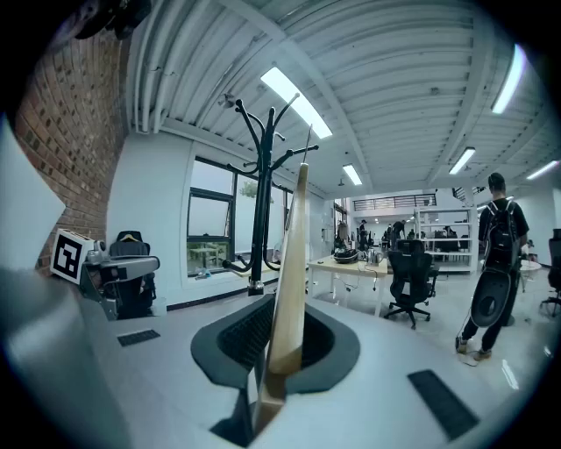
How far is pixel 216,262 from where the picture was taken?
About 2.44m
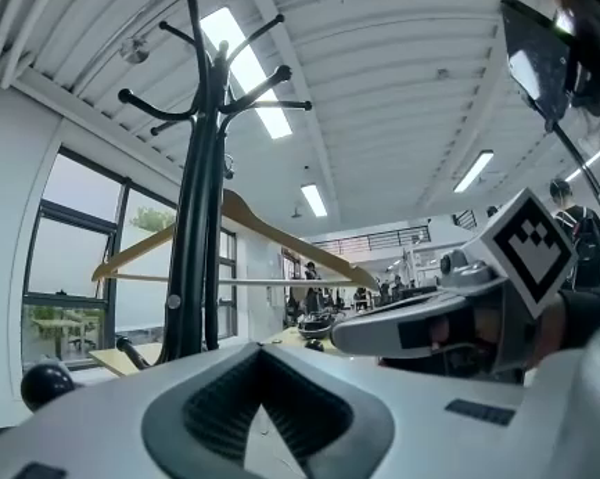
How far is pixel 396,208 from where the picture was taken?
About 4.23m
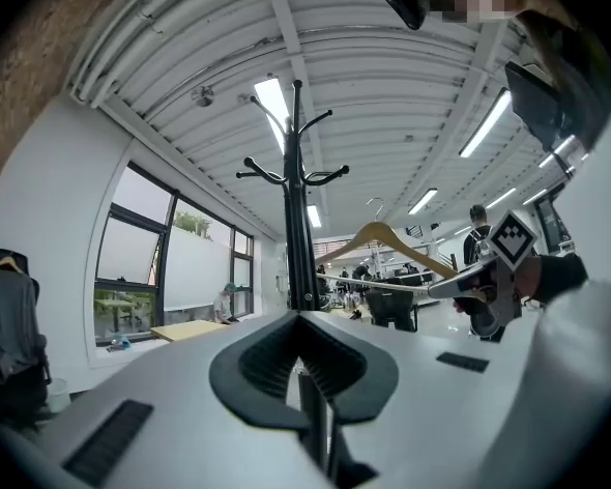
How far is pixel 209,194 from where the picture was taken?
About 2.43m
